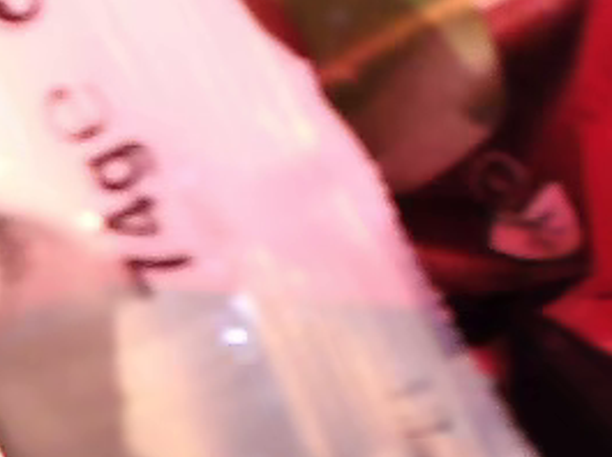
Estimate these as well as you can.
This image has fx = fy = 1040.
Question: In terms of distance from the camera, does the spot at (x=375, y=93) exceed the white crinkly bag located at (x=130, y=132)?
Answer: Yes.

Question: What's the as-the-crow-flies distance from the white crinkly bag located at (x=130, y=132) to the spot at (x=520, y=3) (centimeters)? Just the number.
Answer: 4

Question: How far back from the lens is the spot at (x=118, y=51) (centimeters)? Just the number.
Answer: 9

Question: depth of the spot at (x=578, y=3)
I need it in centimeters. Just the number.
Answer: 10

